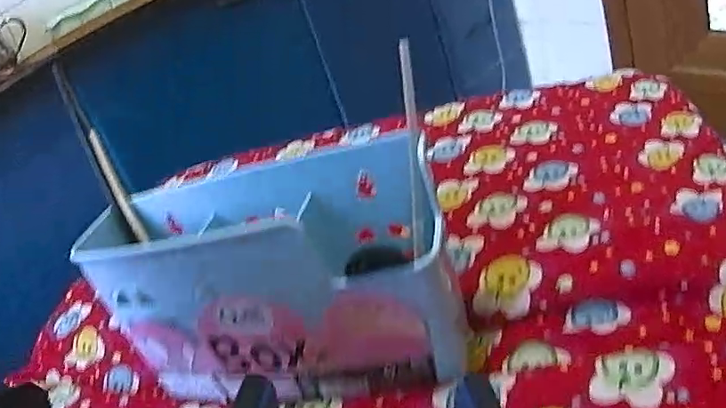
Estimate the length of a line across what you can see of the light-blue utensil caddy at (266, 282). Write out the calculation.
Physical size ≈ 12.6 cm
Edges: (240, 169), (294, 398)
Size in pixels = √((294 - 240)² + (398 - 169)²) = 235 px
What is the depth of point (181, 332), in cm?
26.9
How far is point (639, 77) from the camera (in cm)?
45.5
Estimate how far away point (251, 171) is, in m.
0.28
